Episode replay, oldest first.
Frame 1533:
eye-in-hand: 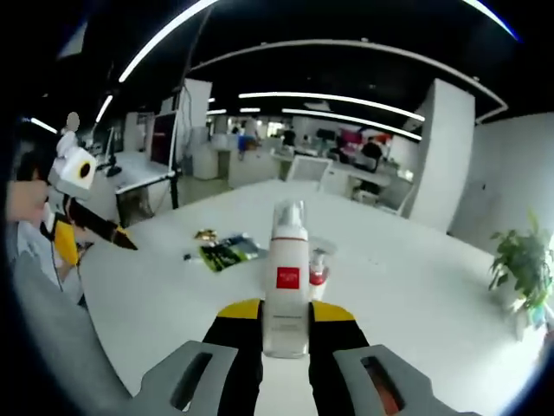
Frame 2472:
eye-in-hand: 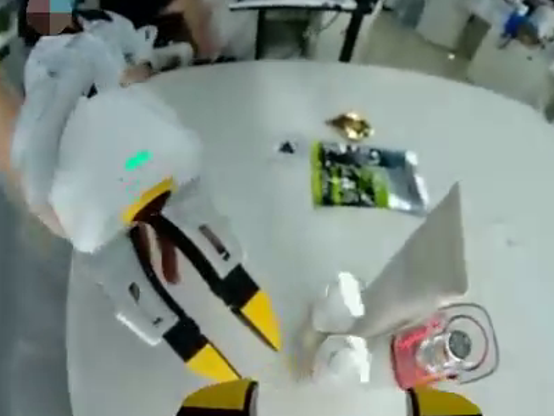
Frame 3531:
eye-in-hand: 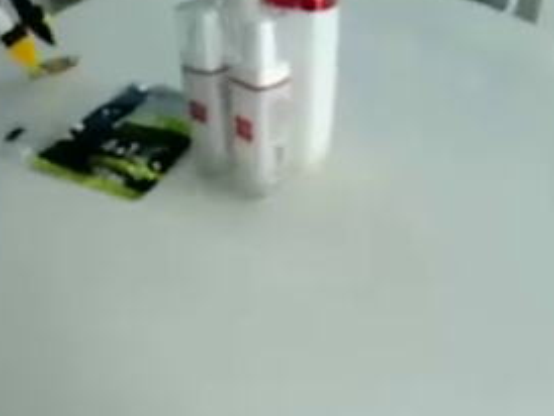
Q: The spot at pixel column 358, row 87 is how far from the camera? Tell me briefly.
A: 0.42 m.
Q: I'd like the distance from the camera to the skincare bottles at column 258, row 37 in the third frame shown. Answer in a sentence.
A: The skincare bottles at column 258, row 37 in the third frame shown sits about 0.22 m away.
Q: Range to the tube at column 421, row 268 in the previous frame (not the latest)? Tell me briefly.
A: Roughly 0.13 m.
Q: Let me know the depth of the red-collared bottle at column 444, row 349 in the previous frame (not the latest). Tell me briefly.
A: 0.11 m, roughly.
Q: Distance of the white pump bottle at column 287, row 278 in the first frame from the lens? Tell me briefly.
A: Roughly 0.11 m from the viewpoint.
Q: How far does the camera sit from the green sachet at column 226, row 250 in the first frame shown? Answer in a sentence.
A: The camera is 0.45 m from the green sachet at column 226, row 250 in the first frame shown.
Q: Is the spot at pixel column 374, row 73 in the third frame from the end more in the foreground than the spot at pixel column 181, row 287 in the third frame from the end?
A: No
